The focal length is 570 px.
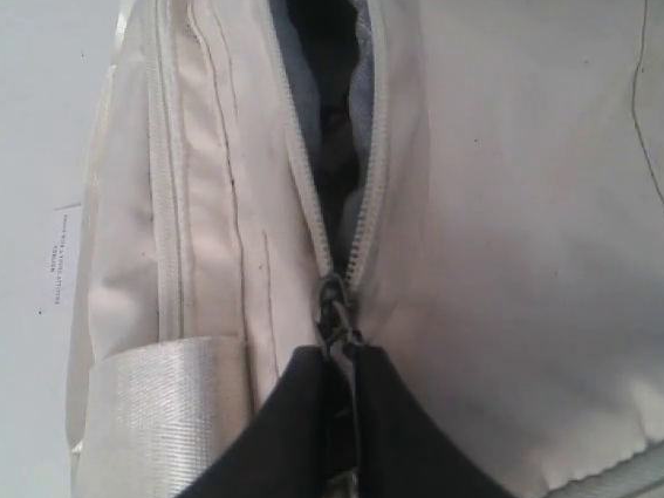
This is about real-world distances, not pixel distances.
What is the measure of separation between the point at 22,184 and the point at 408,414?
1.215 ft

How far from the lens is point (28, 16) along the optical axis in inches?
17.65

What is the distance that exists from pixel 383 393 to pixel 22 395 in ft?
0.943

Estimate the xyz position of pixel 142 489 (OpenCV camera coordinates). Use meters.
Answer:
(-0.048, 0.061, 0.150)

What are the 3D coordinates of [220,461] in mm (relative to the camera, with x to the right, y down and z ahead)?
(-15, 28, 78)

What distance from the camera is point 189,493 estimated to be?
0.234 ft

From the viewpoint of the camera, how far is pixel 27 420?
1.032 feet

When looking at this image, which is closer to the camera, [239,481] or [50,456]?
[239,481]

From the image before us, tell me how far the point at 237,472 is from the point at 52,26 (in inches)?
18.14

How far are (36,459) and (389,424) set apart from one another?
27.9cm

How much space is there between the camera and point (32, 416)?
12.42 inches

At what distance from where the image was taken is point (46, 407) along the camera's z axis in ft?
1.043

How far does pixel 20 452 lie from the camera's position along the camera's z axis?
0.307 meters

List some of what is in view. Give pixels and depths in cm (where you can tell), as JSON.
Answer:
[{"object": "small white label", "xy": [62, 261]}, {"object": "white counter", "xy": [12, 109], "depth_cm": 41.2}, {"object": "duffel bag", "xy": [521, 213]}]

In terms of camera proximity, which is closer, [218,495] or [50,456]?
[218,495]

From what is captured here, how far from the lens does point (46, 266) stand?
0.356 metres

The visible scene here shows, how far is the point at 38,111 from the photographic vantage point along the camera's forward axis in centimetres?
41.0
